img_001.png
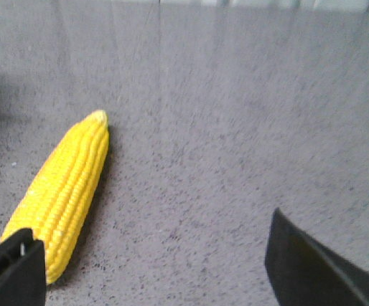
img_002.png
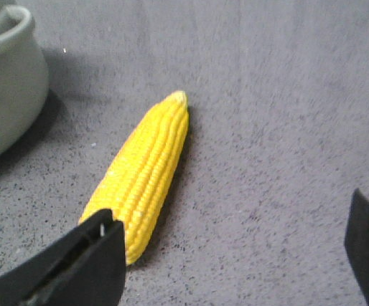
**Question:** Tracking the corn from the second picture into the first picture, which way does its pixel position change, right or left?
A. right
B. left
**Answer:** B.

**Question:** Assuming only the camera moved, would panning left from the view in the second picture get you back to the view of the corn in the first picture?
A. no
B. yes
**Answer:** A.

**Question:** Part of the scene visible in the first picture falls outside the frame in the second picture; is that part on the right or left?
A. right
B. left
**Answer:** A.

